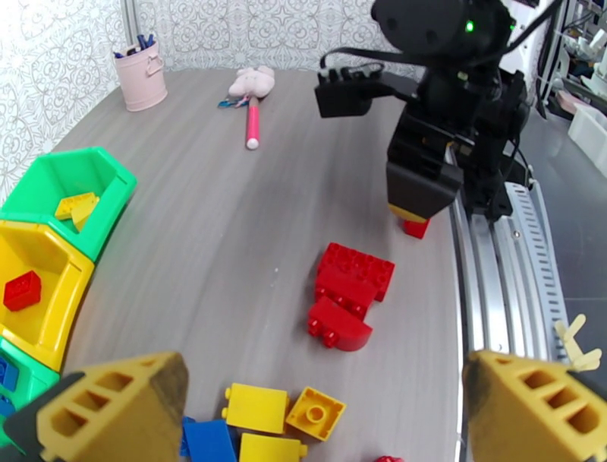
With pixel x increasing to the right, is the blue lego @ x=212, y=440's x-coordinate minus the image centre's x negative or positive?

Negative

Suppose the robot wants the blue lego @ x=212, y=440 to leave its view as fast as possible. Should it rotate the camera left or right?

Right

